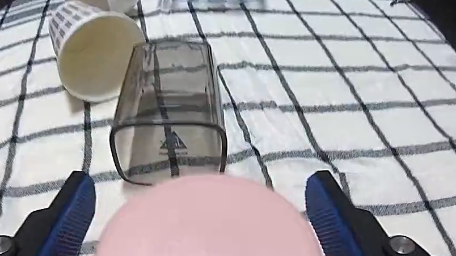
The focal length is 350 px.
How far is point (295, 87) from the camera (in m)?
0.297
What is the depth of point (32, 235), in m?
0.076
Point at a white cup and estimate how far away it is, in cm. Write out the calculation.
Pixel: (95, 42)
Edges: (67, 91), (106, 10)
Size in pixels = sqrt((106 - 67)^2 + (91 - 10)^2) = 90 px
True size: about 7.0 cm
Depth = focal length * true size / size in pixels = 350 * 7.0 / 90 = 27.2 cm
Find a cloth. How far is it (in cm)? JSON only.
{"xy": [338, 77], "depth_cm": 30.6}
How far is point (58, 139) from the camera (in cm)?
24.9
